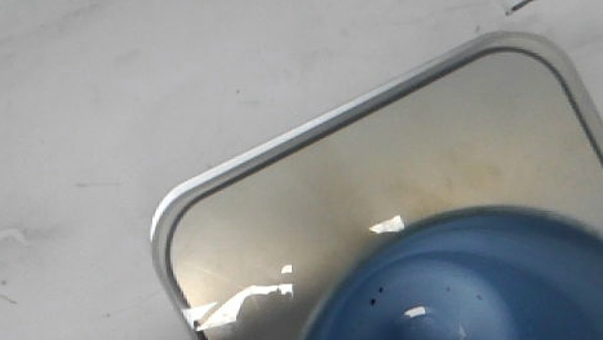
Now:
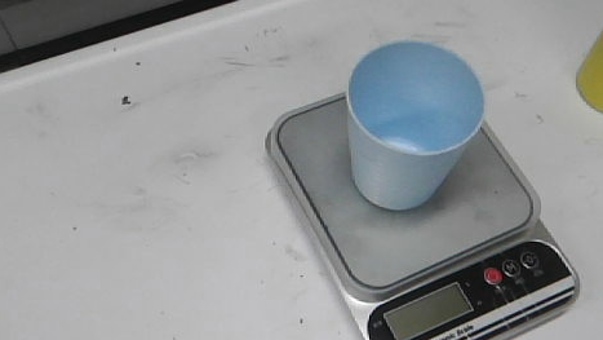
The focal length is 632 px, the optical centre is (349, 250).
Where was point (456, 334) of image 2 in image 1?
out of view
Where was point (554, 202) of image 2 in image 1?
out of view
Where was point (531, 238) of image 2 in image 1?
out of view
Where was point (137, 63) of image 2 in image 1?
out of view
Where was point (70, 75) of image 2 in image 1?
out of view
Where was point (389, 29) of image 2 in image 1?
out of view
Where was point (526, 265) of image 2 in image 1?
out of view
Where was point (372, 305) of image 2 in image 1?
out of view
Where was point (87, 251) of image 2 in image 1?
out of view
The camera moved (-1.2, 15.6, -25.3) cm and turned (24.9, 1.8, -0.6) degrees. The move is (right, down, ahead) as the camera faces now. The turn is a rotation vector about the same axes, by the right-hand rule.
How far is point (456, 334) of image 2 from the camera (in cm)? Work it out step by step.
Match in image 1: out of view, so can't triangulate
Depth ~ 38.8 cm
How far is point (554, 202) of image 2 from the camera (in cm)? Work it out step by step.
Match in image 1: out of view, so can't triangulate
Depth ~ 46.1 cm
